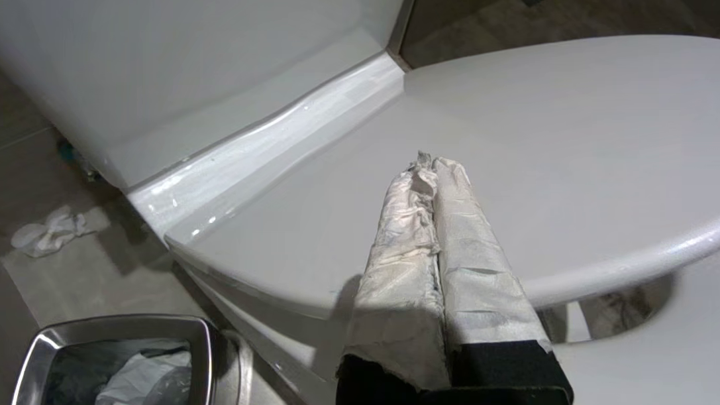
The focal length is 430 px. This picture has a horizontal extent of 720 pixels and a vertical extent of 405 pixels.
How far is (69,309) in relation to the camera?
0.845 metres

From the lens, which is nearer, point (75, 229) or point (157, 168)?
point (157, 168)

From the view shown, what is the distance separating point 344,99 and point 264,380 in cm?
59.2

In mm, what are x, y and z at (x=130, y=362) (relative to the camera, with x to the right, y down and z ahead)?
(-336, 236, 649)

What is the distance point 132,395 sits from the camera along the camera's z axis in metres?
0.652

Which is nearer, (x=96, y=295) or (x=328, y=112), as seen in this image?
(x=328, y=112)

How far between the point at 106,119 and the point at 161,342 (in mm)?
334

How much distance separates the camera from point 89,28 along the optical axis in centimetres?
32.4

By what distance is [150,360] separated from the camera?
2.162 ft

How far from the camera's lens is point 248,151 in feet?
1.696

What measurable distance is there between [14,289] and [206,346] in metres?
0.526

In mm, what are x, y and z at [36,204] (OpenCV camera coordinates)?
(-576, 4, 794)

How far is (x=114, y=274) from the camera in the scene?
89.1 centimetres

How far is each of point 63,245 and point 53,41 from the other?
2.351ft

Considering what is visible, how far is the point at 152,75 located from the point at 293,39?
14.6 centimetres

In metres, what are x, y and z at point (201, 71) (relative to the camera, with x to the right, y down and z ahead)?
(-0.153, -0.127, 0.425)

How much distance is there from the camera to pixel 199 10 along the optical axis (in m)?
0.373

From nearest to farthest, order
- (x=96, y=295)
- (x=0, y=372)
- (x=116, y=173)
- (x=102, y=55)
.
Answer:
(x=102, y=55) → (x=116, y=173) → (x=0, y=372) → (x=96, y=295)

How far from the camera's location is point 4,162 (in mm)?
696

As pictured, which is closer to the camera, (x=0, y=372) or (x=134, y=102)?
(x=134, y=102)

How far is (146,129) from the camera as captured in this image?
1.434 feet

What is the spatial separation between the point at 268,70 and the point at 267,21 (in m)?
0.061

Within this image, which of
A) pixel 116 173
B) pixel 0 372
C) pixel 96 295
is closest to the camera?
pixel 116 173
